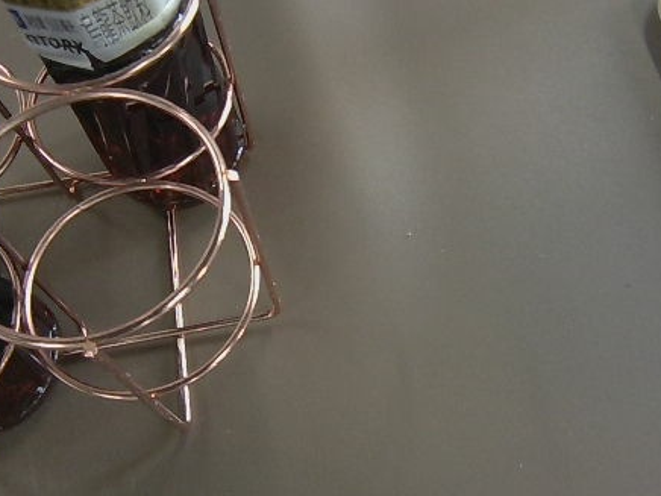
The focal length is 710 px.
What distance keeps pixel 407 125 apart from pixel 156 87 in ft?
0.473

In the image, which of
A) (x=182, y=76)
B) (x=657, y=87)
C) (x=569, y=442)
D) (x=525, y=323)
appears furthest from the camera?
(x=657, y=87)

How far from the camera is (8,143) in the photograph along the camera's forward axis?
0.362 metres

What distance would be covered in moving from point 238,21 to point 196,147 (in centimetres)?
12.9

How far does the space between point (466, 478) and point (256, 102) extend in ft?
0.691

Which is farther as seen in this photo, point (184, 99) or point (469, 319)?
point (469, 319)

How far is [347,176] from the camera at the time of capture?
34.6cm

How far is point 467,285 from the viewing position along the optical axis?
318 millimetres

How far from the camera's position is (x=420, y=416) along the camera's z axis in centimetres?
29.4

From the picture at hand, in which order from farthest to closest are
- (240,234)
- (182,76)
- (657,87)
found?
1. (657,87)
2. (240,234)
3. (182,76)

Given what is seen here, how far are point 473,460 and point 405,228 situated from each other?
0.110m

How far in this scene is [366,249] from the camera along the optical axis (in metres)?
0.329

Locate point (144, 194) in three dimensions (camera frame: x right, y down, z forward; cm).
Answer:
(-8.8, -2.5, 33.6)

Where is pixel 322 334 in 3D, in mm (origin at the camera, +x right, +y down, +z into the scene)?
(-4, 38, 311)

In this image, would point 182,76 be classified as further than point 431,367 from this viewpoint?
No

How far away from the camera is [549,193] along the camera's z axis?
0.337 metres

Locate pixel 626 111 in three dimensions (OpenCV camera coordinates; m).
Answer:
(0.150, -0.069, 0.356)

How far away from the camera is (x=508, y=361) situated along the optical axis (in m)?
0.303

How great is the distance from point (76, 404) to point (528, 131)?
24.8 centimetres

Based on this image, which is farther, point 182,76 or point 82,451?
point 82,451

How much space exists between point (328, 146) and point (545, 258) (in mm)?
118

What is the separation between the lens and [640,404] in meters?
0.292

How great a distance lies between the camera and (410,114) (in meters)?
0.361
